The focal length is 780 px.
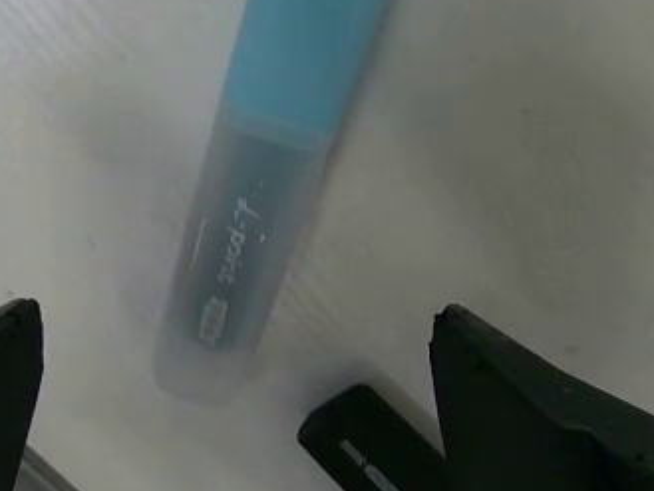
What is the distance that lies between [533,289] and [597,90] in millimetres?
47

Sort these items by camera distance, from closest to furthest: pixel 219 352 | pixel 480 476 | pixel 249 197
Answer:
1. pixel 480 476
2. pixel 249 197
3. pixel 219 352

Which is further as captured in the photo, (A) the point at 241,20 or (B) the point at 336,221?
(B) the point at 336,221

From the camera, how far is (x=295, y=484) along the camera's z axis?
0.699ft

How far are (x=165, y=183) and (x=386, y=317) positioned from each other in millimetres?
60

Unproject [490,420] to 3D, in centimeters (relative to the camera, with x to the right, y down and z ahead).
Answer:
(2.3, 2.5, 11.4)

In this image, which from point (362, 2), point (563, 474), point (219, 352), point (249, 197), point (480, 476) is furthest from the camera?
point (219, 352)

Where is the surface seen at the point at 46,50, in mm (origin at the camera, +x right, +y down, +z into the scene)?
(-59, -41, 160)

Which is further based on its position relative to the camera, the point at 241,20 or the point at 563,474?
the point at 241,20

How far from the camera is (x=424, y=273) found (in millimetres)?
180

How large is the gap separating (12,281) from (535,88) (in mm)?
129

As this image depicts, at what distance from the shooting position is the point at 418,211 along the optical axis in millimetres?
173

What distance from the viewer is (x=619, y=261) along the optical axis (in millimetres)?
176

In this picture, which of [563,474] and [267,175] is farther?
[267,175]

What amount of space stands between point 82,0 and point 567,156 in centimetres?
10.5

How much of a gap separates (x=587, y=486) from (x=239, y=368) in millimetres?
124

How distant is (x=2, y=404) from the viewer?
0.12 metres

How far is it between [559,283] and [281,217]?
6.5 cm

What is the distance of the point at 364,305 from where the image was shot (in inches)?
7.28

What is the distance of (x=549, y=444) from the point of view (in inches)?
3.55

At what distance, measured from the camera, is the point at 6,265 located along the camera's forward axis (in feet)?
0.61

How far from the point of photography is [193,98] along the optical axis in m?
0.16

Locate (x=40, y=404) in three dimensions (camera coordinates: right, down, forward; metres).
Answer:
(-0.077, 0.043, 0.205)
